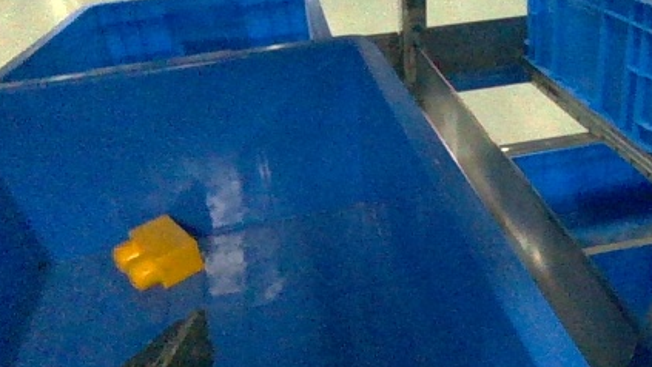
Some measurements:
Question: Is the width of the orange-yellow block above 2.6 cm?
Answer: yep

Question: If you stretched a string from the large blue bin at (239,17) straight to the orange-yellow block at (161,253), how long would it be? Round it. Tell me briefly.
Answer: Just about 51 cm.

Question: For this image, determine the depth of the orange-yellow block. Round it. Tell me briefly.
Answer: About 52 cm from the camera.

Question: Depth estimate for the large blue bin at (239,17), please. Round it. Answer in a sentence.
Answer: The camera is 91 cm from the large blue bin at (239,17).

